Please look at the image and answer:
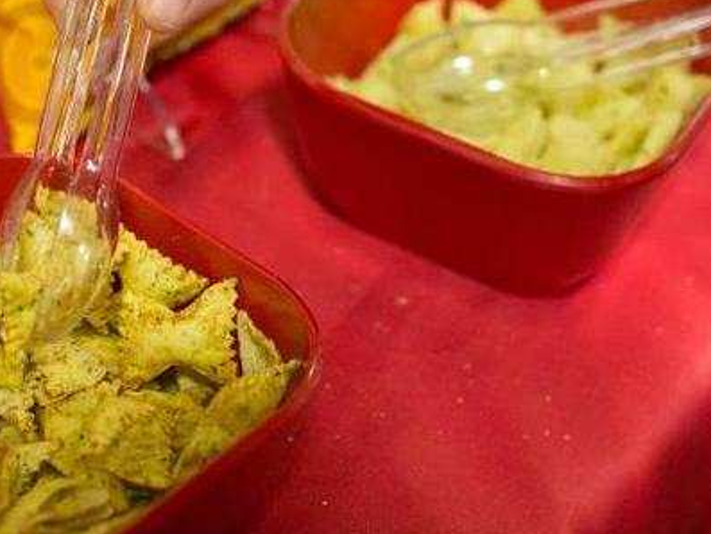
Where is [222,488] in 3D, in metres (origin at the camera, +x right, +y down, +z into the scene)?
(-0.05, 0.09, 0.56)

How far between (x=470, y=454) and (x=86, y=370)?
0.70 ft

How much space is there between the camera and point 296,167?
90cm

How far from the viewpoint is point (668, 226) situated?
0.89 metres

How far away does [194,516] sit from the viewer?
22.1 inches

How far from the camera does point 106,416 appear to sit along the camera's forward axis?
0.62 metres

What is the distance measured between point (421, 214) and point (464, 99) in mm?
88

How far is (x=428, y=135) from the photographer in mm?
759

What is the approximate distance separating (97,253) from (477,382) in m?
0.23

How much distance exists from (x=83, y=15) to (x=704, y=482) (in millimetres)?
449

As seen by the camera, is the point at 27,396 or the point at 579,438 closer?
the point at 27,396

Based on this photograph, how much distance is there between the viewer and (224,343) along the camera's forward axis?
0.65 metres

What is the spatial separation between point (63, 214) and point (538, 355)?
11.3 inches

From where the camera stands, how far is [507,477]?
74 centimetres

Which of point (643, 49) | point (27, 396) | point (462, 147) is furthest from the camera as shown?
point (643, 49)

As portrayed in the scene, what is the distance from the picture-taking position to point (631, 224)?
82 centimetres

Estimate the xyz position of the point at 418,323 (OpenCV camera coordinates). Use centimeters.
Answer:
(4, 3, 81)

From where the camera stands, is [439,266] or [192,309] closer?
[192,309]

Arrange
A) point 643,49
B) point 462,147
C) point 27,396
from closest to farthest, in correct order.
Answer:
point 27,396 < point 462,147 < point 643,49

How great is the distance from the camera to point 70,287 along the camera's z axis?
655 millimetres

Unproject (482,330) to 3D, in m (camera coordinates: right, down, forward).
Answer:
(0.07, 0.04, 0.81)

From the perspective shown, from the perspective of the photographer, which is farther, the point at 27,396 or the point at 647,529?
the point at 647,529

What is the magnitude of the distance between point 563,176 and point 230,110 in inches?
10.7
